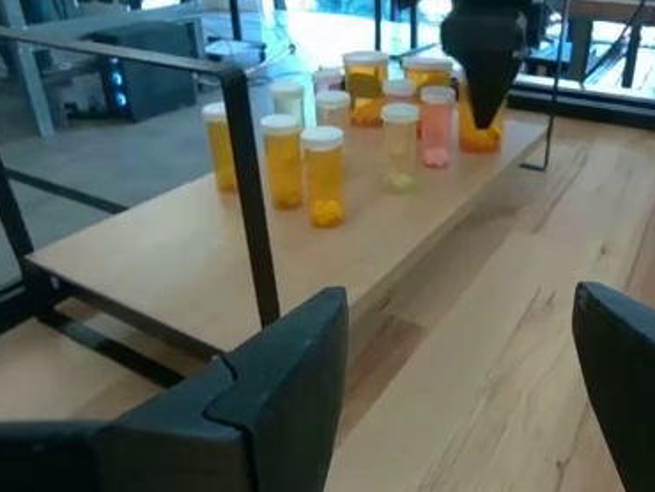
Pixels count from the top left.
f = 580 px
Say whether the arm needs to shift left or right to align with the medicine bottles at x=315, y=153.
Left.
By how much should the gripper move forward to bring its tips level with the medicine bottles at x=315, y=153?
~26.0 centimeters.
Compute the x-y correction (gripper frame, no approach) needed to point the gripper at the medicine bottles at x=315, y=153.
Left by 6.9 centimeters, then down by 3.5 centimeters.
